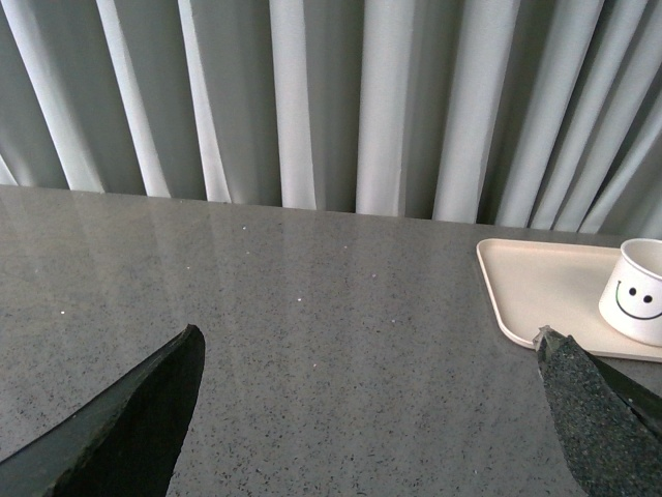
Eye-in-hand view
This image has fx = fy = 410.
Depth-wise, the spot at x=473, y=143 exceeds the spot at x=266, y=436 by 26 cm.
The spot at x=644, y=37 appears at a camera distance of 49 cm.
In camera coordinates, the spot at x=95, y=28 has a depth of 62 cm.
